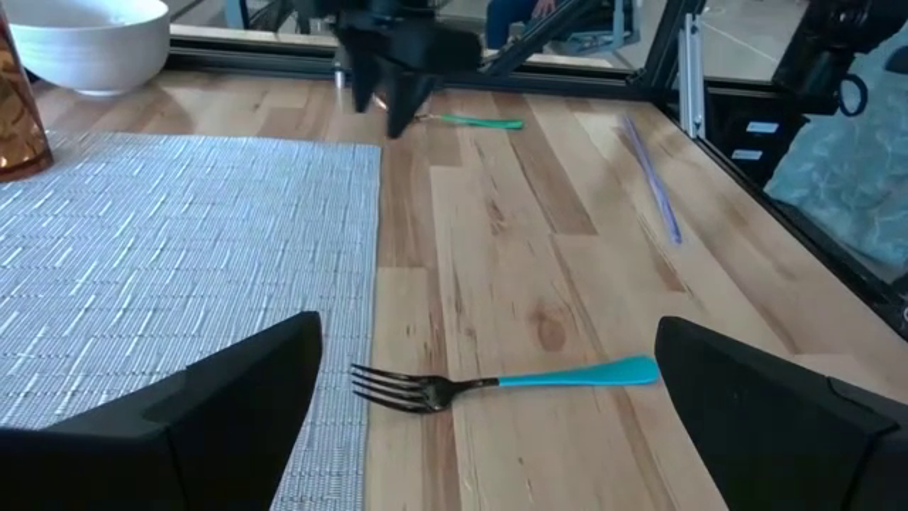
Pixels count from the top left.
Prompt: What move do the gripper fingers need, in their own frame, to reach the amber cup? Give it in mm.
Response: left 339 millimetres, up 10 millimetres, forward 253 millimetres

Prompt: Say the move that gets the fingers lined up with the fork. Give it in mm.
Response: left 37 millimetres, down 92 millimetres

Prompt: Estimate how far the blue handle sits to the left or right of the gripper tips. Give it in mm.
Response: right 93 millimetres

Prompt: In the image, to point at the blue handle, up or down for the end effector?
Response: down

